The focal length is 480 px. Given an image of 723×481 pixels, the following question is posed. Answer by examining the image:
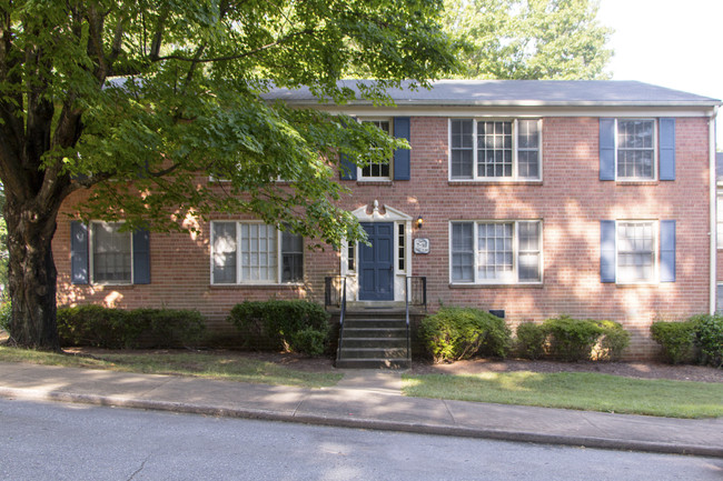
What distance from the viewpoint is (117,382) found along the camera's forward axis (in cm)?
701

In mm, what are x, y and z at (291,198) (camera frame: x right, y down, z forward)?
(-1262, -767, 8805)

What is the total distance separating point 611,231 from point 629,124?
2.82 m

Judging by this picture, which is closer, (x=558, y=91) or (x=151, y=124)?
(x=151, y=124)

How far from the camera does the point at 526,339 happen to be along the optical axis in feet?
38.2

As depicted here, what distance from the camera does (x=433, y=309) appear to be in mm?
12305

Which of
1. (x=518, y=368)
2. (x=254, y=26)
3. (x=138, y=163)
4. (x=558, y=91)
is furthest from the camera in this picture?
(x=558, y=91)

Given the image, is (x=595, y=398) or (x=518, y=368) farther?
(x=518, y=368)

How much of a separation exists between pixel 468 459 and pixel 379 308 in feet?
23.5

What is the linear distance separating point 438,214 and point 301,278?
3892 mm

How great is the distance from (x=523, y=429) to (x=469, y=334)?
16.7ft

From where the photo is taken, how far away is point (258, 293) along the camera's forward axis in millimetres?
12367

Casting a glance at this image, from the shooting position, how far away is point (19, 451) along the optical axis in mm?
4484

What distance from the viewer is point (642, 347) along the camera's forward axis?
40.3 feet

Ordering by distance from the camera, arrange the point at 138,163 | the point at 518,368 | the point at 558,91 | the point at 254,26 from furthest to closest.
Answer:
the point at 558,91 > the point at 518,368 > the point at 254,26 > the point at 138,163

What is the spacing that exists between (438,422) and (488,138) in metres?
8.64

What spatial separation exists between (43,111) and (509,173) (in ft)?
34.2

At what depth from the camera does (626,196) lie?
12.5m

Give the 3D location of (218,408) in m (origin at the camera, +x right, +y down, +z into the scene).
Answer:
(-1.79, 2.11, 6.08)

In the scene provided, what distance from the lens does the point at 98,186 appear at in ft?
39.3

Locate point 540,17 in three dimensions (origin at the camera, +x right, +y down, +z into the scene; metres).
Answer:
(10.50, -13.16, 28.53)

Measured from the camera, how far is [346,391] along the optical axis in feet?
23.7
